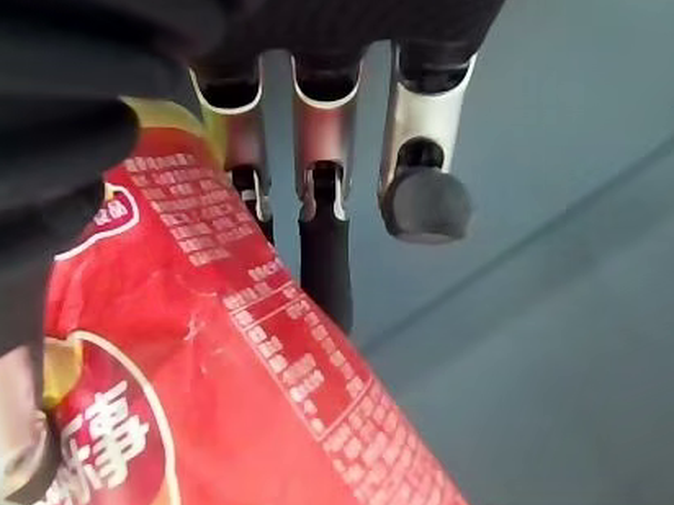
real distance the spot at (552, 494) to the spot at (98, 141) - 36.2 cm
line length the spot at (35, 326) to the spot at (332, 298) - 9.2 cm
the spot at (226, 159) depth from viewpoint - 13.4 cm
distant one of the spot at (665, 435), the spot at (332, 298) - the spot at (665, 435)
